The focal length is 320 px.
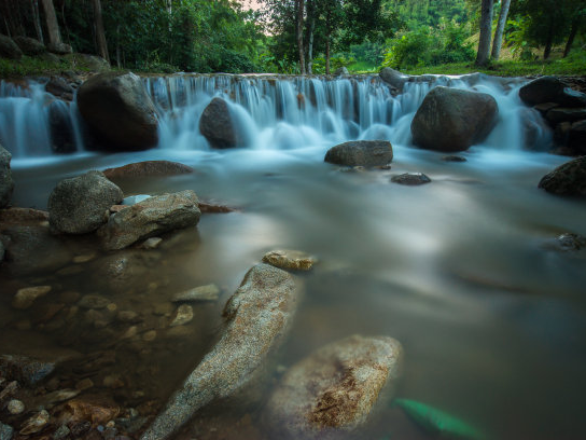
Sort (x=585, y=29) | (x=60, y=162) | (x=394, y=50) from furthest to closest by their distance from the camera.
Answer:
(x=394, y=50) > (x=585, y=29) > (x=60, y=162)

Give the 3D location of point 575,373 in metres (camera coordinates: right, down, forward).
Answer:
(1.45, 0.79, 1.56)

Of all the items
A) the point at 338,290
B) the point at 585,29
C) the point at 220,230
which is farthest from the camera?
the point at 585,29

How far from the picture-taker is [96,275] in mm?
2469

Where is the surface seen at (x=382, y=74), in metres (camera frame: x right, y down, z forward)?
(3.27, -5.24, 11.32)

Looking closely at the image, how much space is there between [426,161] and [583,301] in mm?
4994

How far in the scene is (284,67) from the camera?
21.3m

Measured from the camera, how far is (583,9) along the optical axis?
12450mm

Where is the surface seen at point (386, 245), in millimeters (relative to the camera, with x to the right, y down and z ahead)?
(926, 250, 3092)

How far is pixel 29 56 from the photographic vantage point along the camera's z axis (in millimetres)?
10854

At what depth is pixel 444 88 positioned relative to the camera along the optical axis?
22.5 feet

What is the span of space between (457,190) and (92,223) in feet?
15.6

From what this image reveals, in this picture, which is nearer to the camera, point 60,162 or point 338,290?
point 338,290

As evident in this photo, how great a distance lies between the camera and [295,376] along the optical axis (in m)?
1.56

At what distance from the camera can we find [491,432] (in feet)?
4.24

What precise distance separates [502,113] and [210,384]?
9.53 meters

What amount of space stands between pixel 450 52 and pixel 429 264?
957 inches

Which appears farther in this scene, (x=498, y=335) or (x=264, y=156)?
(x=264, y=156)

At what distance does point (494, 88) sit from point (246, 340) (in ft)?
36.1

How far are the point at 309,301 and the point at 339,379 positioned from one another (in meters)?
0.71

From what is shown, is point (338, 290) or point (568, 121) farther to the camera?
point (568, 121)

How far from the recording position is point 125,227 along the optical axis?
2900mm

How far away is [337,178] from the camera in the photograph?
549cm
